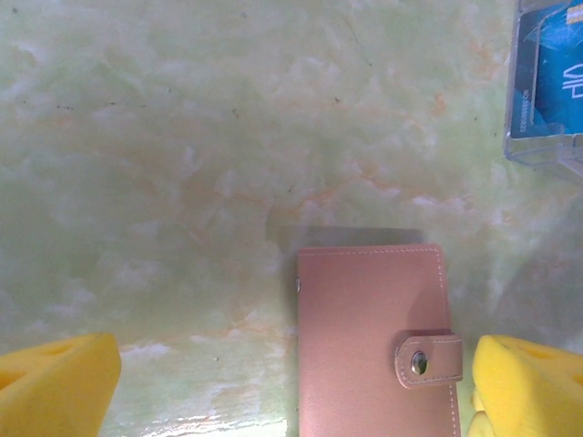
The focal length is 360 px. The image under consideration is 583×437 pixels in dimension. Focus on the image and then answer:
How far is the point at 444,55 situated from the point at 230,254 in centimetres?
16.9

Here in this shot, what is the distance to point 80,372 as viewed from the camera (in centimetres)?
7.7

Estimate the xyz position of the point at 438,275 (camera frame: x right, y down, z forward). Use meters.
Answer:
(0.071, 0.028, 0.173)

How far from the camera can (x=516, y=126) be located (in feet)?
0.706

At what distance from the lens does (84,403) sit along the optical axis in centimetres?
7.9

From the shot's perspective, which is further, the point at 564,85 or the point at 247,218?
the point at 564,85

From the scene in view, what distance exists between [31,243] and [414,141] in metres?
0.183

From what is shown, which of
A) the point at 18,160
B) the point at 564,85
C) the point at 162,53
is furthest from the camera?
the point at 564,85

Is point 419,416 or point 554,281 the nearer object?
point 419,416

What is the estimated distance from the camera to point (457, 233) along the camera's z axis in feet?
0.653

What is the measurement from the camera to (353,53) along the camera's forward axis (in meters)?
0.186

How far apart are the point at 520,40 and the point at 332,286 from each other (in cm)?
20.4

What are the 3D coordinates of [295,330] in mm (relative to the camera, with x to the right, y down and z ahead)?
(2, 51, 163)

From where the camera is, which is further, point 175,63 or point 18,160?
point 175,63

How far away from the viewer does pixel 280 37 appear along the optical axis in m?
0.173

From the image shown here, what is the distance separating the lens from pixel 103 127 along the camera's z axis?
0.469ft

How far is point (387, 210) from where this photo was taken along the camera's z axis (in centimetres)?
18.5

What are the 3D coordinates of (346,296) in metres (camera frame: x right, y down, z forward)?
(0.024, 0.034, 0.155)

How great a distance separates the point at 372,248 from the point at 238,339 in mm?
72

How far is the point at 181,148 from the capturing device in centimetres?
15.3

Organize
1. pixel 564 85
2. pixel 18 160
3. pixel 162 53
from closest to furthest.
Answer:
pixel 18 160 → pixel 162 53 → pixel 564 85

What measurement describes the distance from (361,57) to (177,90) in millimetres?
97

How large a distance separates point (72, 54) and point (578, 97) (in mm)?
254
